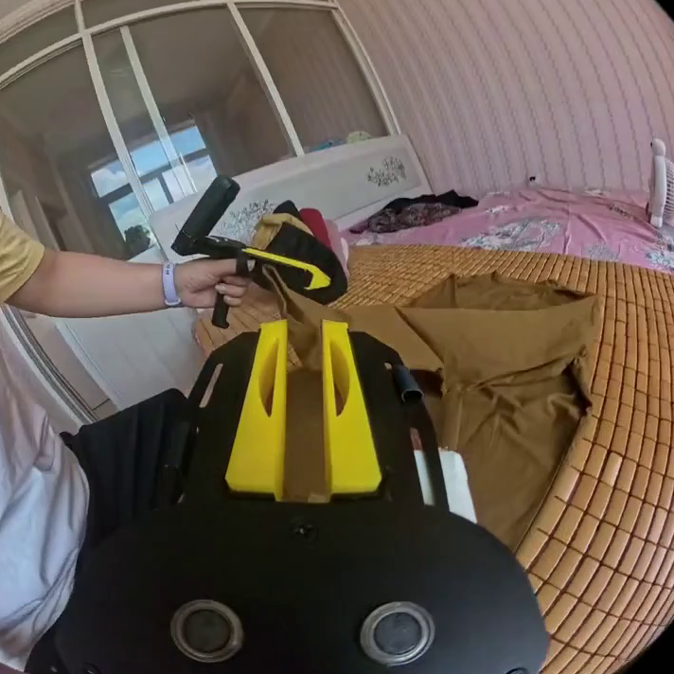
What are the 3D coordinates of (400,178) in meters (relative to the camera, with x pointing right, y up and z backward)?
(0.447, 1.035, -1.546)

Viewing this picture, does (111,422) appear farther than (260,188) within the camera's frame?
No

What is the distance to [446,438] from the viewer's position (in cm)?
29.0

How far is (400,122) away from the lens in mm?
1500

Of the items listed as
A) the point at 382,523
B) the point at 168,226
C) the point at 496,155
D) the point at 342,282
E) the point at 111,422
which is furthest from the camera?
the point at 496,155

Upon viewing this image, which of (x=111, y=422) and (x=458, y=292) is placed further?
(x=458, y=292)

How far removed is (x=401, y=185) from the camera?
61.28 inches

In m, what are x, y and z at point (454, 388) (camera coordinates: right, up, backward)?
(0.163, -0.072, -0.346)

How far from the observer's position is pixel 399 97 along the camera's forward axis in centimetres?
137.1

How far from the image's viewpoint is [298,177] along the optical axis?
1.210 meters

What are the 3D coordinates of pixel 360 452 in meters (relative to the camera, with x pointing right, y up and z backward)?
(0.007, -0.031, -0.067)

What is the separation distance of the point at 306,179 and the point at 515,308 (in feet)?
3.966

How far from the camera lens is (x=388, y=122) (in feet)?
4.996

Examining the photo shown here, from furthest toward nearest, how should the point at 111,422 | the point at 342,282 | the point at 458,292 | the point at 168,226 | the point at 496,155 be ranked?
the point at 496,155
the point at 168,226
the point at 342,282
the point at 458,292
the point at 111,422

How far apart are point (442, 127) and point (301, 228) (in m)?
1.422

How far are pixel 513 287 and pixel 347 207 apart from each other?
3.734ft

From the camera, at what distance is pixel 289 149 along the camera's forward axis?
4.190 feet

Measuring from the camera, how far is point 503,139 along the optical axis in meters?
1.122

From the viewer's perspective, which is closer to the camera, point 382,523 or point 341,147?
point 382,523

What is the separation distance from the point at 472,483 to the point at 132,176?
1.539m

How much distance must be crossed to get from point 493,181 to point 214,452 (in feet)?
6.292

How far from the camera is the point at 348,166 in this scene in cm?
134.3

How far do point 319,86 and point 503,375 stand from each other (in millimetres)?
2490
